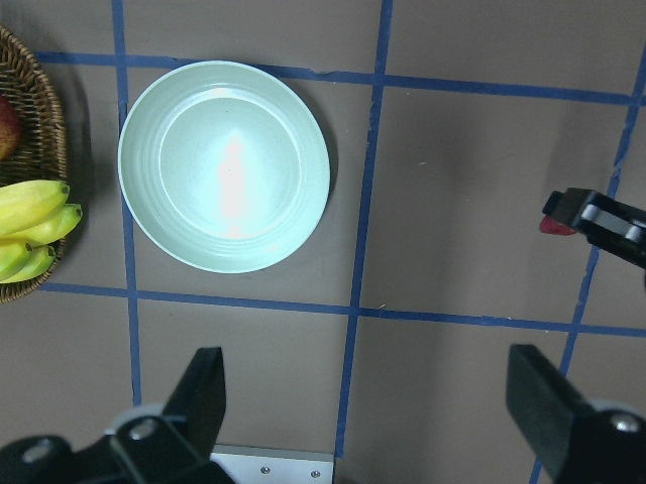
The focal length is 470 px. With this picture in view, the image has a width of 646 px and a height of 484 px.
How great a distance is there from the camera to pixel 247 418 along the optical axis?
54.7cm

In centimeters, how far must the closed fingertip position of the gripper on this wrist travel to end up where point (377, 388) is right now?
39.6

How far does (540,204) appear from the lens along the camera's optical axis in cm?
46.3

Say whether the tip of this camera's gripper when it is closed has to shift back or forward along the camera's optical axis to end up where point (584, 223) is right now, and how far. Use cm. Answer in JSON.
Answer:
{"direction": "forward", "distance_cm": 14.1}

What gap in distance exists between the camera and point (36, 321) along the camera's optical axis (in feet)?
1.68

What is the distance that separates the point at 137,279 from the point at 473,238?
34.9 centimetres

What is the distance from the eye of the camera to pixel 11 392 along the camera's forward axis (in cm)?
54.3

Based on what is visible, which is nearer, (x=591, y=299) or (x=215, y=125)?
(x=215, y=125)

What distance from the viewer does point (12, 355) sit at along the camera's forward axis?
1.728ft

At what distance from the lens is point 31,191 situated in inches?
14.76

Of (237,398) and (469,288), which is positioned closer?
(469,288)

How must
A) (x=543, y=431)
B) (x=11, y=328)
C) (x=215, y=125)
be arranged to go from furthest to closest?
(x=11, y=328) → (x=215, y=125) → (x=543, y=431)

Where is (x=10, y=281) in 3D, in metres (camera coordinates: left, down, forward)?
(0.288, 0.037, 0.423)

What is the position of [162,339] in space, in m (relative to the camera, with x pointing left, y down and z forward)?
(0.185, 0.108, 0.516)

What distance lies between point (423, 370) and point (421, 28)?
349mm

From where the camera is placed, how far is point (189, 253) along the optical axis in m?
0.46

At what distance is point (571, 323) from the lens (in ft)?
1.65

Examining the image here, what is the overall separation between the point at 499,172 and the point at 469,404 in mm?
266

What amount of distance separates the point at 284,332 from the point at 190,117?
0.785ft

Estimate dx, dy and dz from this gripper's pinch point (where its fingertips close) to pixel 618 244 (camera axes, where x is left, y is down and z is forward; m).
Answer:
(-0.170, -0.036, 0.138)

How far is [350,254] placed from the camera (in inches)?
18.97

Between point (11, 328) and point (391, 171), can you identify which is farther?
point (11, 328)

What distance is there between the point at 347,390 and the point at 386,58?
352 millimetres

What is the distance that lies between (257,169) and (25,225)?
0.20m

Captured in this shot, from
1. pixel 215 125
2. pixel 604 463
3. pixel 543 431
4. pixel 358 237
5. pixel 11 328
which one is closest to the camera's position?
pixel 604 463

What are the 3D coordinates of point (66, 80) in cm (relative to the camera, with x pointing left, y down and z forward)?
(24.4, -14.8, 43.4)

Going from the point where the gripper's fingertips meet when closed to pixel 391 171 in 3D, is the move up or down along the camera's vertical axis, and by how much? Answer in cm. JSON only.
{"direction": "up", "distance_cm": 10.5}
